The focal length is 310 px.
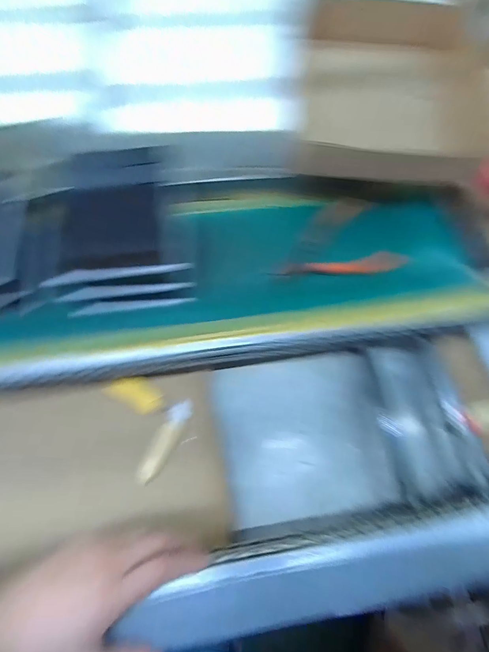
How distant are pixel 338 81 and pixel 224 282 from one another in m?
0.293

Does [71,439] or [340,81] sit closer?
[340,81]

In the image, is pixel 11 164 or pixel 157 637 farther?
pixel 11 164

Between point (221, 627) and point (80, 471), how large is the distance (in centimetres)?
28.7

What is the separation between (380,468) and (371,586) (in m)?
0.126

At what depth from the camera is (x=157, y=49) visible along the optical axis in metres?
0.423

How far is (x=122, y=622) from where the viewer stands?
0.238 meters

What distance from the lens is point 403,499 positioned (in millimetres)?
356

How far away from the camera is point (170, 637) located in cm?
24.5

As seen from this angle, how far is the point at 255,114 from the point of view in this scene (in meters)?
0.385

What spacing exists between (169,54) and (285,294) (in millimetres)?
371

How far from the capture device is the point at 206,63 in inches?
17.34

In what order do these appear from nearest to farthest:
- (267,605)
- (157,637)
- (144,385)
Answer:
(157,637)
(267,605)
(144,385)

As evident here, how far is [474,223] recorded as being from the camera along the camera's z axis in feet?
1.232

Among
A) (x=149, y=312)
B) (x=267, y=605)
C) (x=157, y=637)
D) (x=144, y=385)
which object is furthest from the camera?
(x=144, y=385)

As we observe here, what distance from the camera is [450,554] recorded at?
281 mm

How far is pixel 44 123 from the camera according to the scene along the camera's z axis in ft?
1.172

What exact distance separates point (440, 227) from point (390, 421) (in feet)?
0.796

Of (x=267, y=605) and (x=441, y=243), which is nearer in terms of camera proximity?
(x=267, y=605)

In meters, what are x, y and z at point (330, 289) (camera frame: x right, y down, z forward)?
(0.100, -0.043, 0.364)

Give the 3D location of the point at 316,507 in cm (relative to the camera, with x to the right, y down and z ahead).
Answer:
(8.6, 21.6, 37.5)

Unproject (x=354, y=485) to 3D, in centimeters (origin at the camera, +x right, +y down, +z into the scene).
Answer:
(13.2, 19.0, 37.5)

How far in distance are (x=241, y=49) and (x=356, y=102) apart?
0.176 metres
